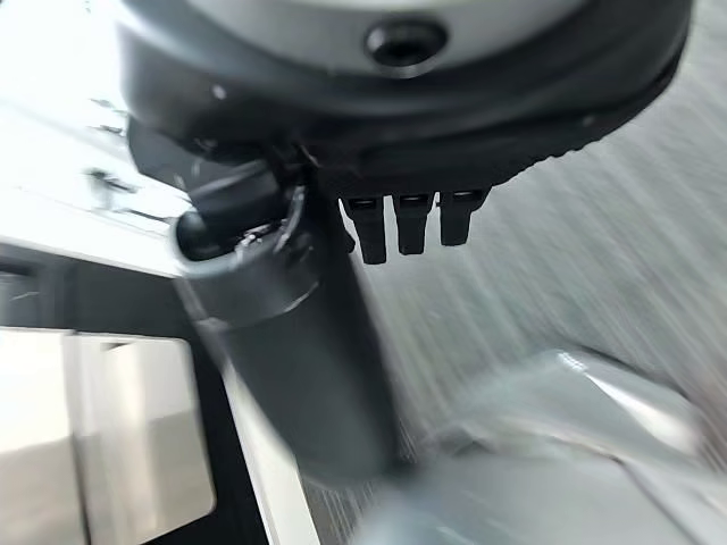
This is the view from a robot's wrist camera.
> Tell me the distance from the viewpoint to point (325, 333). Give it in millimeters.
78 millimeters
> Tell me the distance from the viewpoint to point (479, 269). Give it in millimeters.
616 millimeters
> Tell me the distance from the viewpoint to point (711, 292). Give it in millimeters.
466 millimeters
